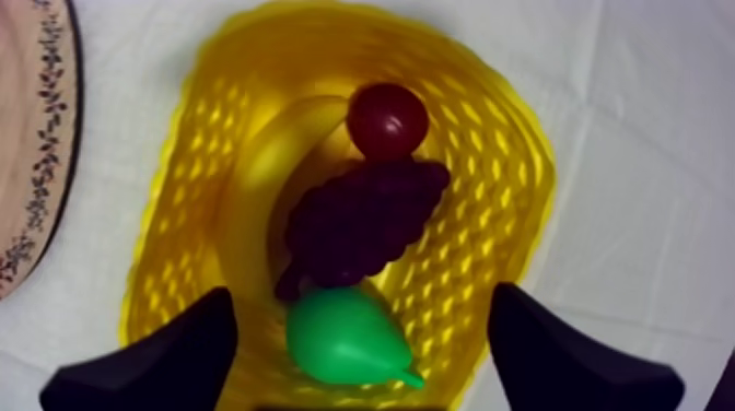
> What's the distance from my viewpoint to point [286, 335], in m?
0.270 m.
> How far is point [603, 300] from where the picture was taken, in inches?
13.9 in.
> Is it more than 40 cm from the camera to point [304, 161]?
No.
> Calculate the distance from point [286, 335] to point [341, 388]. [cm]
5.2 cm.
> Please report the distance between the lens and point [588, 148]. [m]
0.320 m.
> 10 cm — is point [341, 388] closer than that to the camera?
No.
